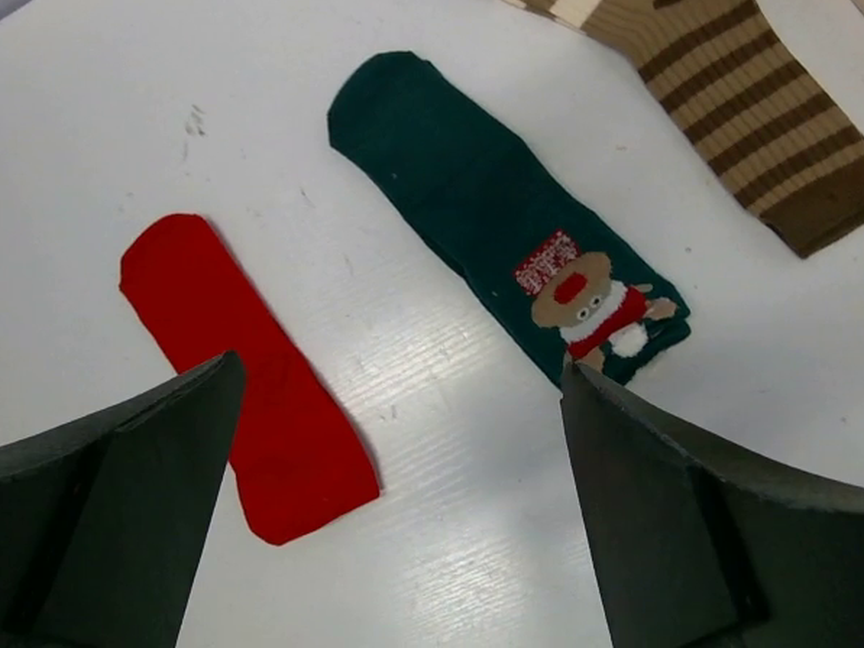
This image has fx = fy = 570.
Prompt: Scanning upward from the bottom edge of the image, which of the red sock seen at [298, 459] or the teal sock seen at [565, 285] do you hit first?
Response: the red sock

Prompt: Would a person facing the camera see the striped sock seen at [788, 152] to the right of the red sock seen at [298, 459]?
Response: no

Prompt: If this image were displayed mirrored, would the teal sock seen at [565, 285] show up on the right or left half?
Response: left

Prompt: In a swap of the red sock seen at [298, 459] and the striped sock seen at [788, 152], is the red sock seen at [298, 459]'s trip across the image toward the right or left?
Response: right

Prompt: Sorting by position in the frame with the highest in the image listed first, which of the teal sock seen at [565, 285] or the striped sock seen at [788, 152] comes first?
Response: the striped sock

